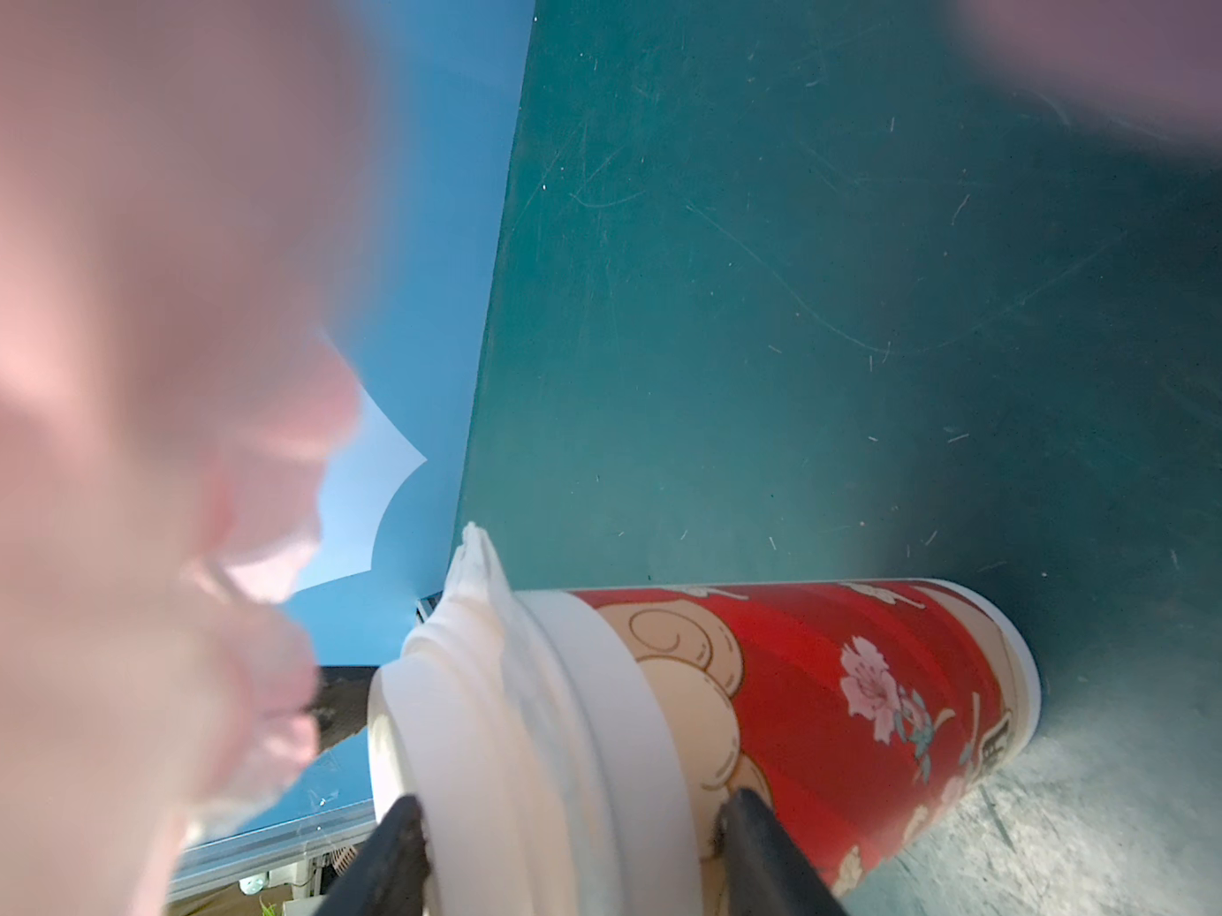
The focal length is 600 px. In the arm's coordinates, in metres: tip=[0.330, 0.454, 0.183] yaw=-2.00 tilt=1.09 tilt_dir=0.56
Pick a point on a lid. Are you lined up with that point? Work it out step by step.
Lid: pixel (538, 780)
Where the gripper would land if lowered vertically: (561, 850)
Error right in the image ≈ 0.007 m (as if seen from straight overhead; perspective puts the point's pixel left of the landing spot)
Error up in the image ≈ 0.014 m
Image right, in the arm's axes = (cos(yaw), sin(yaw)) = (cos(-2.00), sin(-2.00)) = (-0.416, -0.909)
Image up, in the arm's axes = (-sin(yaw), cos(yaw)) = (0.909, -0.416)
Move = error right × image right + error up × image up = 0.007 × (-0.416, -0.909) + 0.014 × (0.909, -0.416) = (0.010, -0.012) m
Target = tip + move = (0.330, 0.454) + (0.010, -0.012) = (0.340, 0.442) m
Length of the move = √(0.010² + (-0.012)²) = 0.016 m
Lined up (within 0.02 m)? 0.016 < 0.02, so yes
